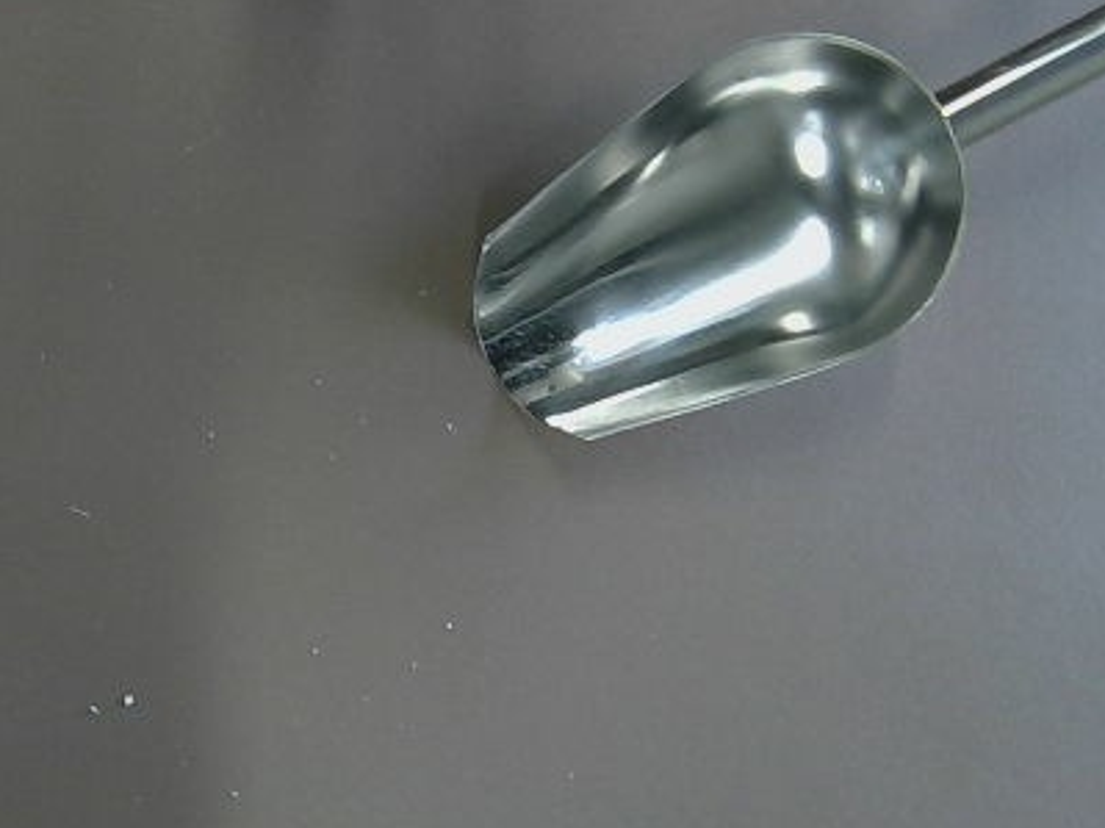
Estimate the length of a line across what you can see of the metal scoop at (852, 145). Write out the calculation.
Real size ≈ 8.7 cm
Edge pixels: (787, 36), (935, 283)
Apparent size = sqrt((935 - 787)^2 + (283 - 36)^2) = 288 px
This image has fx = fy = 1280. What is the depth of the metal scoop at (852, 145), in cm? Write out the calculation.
Depth = focal length * real size / apparent size = 1280 * 8.7 / 288 = 38.7 cm
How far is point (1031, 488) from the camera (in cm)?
41.8
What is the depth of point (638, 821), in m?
0.408
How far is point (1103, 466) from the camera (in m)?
0.420
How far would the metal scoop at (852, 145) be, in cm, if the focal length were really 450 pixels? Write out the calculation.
Depth = focal length * real size / apparent size = 450 * 8.7 / 288 = 13.6 cm
